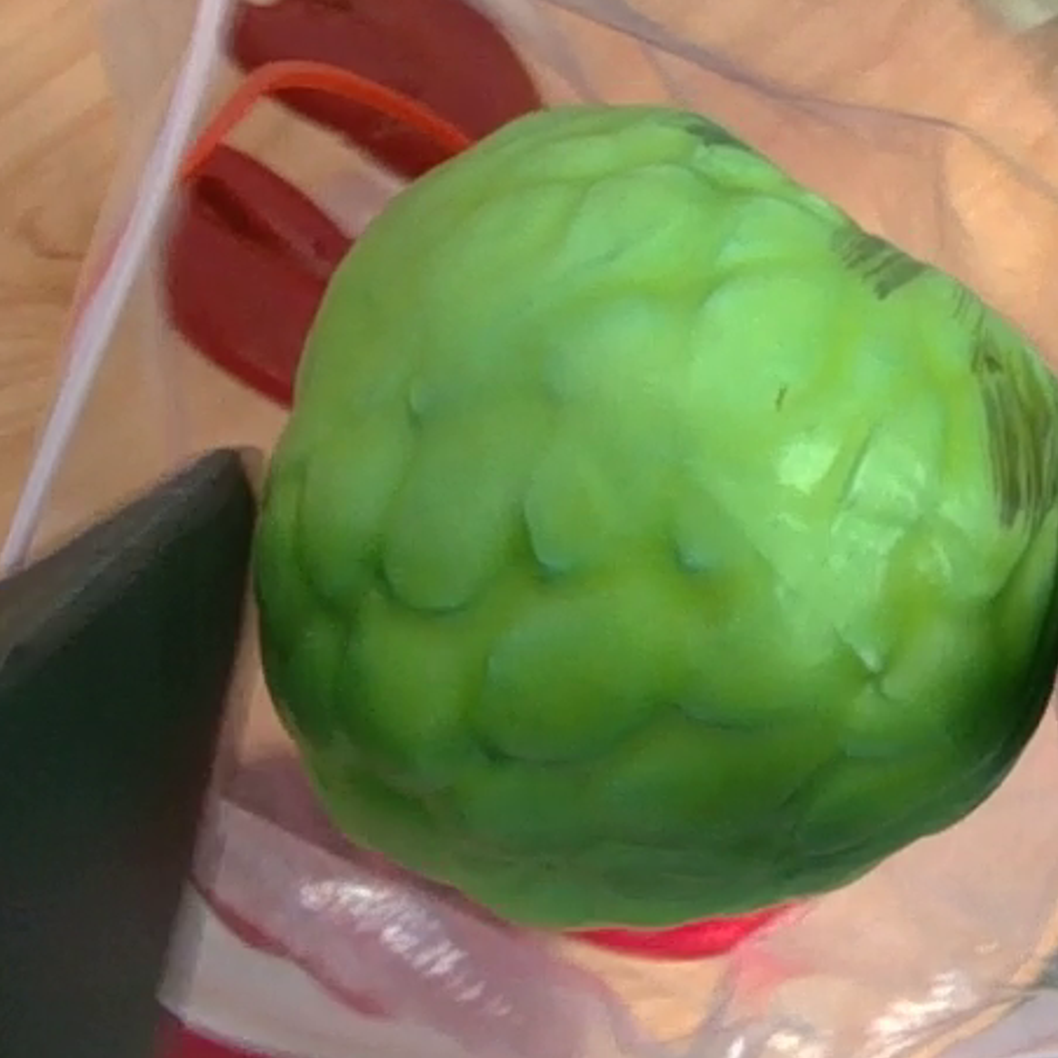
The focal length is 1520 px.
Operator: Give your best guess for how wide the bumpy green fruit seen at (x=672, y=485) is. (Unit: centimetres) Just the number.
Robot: 6.9
